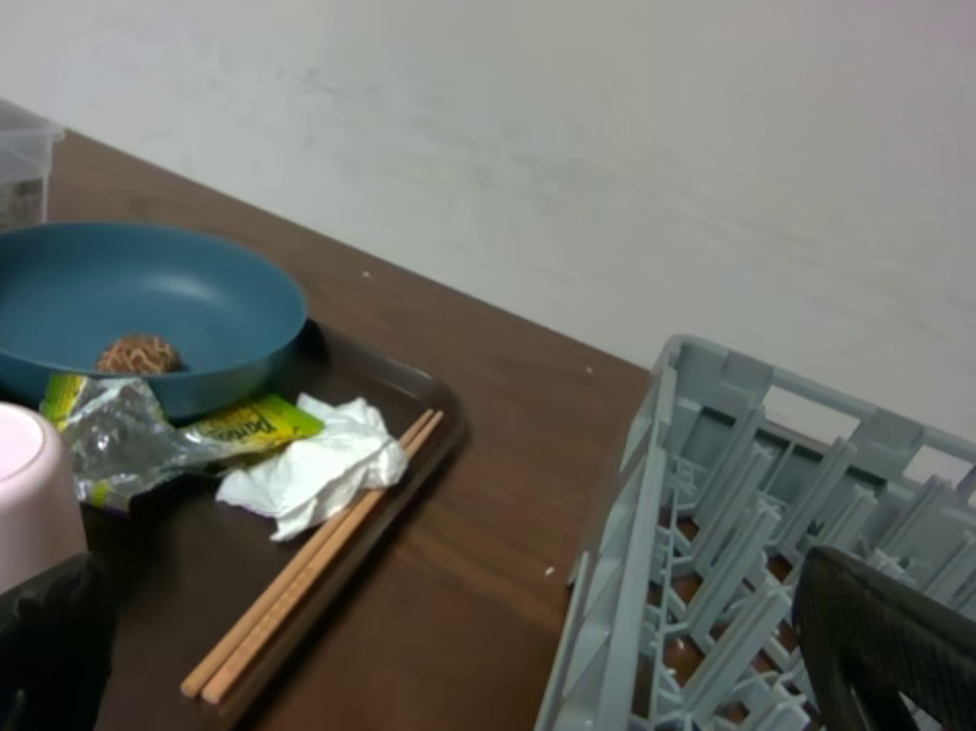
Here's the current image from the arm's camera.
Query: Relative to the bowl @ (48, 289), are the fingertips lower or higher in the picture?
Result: lower
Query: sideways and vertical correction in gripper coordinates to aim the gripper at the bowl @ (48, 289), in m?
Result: 0.270 meters to the left, 0.062 meters down
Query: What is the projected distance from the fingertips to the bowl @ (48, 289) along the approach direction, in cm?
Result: 33.8 centimeters
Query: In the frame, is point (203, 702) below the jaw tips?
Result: yes
